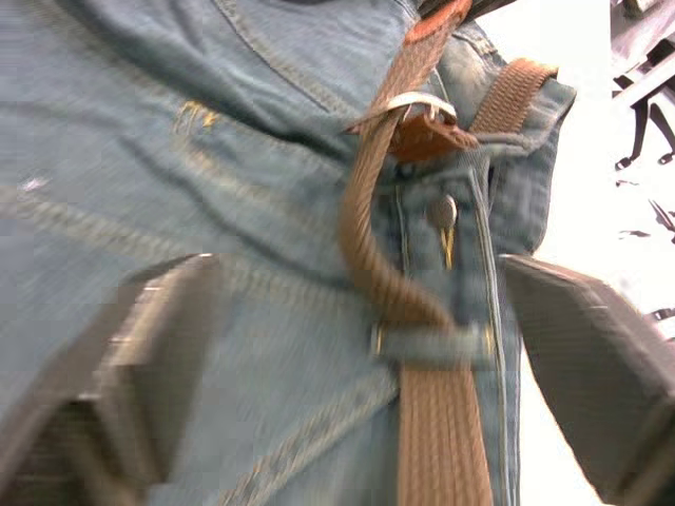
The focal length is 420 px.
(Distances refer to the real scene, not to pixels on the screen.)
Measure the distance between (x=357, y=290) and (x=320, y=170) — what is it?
0.068 meters

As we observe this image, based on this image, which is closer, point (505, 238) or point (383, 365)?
point (383, 365)

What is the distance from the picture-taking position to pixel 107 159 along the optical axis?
18.7 cm

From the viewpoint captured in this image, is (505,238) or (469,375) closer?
(469,375)

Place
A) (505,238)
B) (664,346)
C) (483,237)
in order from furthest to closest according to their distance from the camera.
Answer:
(505,238)
(483,237)
(664,346)

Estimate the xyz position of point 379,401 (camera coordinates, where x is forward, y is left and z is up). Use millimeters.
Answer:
(174, -19, -64)

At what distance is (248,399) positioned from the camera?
16.2cm

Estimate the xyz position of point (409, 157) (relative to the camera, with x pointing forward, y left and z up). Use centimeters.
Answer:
(20.2, -3.7, 4.5)

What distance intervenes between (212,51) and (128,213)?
0.109 metres

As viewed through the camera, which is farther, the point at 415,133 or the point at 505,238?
the point at 505,238

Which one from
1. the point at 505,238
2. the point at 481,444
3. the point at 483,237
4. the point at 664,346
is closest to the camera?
the point at 664,346

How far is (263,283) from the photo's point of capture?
185mm

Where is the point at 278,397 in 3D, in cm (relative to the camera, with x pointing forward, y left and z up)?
(16.6, 2.2, -6.0)

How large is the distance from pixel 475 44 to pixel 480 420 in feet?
0.893

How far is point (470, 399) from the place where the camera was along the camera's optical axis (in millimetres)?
156

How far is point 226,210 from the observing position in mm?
192

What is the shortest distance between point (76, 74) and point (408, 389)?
210 millimetres

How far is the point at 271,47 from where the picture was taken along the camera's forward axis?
9.87 inches

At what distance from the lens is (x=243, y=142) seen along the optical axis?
21.1 centimetres

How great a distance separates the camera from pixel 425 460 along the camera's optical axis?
14.8 cm

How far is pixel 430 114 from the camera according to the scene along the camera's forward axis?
176 millimetres

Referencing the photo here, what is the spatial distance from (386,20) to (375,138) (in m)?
0.174

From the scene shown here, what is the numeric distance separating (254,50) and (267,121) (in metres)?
0.060
